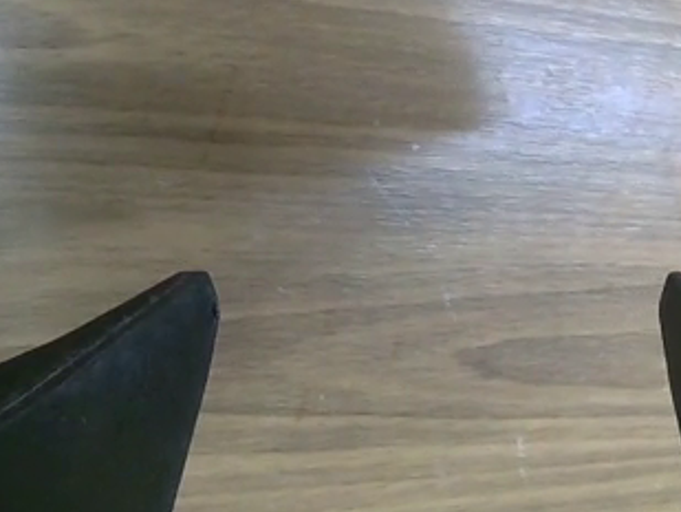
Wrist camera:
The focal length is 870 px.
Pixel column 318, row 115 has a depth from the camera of seventeen centimetres.
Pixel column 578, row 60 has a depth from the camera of eighteen centimetres.
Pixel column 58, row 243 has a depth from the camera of eighteen centimetres.
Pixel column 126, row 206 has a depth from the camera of seventeen centimetres.
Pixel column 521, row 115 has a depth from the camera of eighteen centimetres.
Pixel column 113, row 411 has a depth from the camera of twelve centimetres.
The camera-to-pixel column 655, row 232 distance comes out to twenty centimetres.
